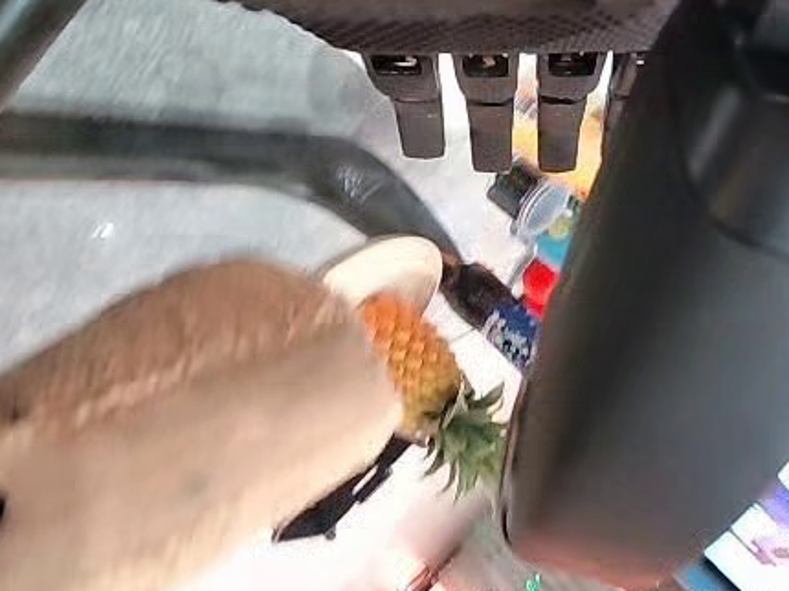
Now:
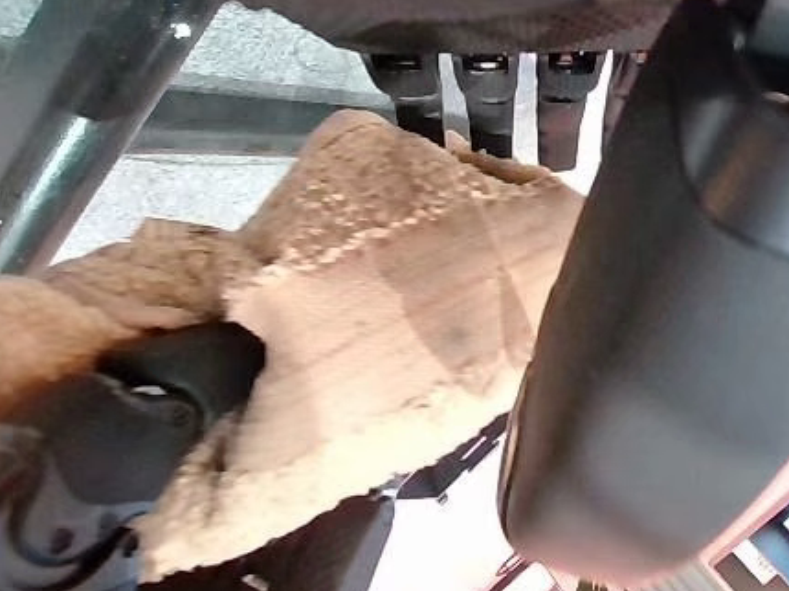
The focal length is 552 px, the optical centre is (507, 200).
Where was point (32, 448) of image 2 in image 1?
out of view
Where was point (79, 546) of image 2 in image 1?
out of view
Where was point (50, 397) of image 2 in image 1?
out of view
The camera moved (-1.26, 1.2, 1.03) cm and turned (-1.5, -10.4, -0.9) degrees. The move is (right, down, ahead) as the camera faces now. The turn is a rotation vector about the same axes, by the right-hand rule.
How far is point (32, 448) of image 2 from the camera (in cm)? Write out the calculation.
In image 1: out of view, so can't triangulate
Depth by eye ≈ 10.3 cm
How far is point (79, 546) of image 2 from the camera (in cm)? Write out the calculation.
In image 1: out of view, so can't triangulate
Depth by eye ≈ 10.8 cm
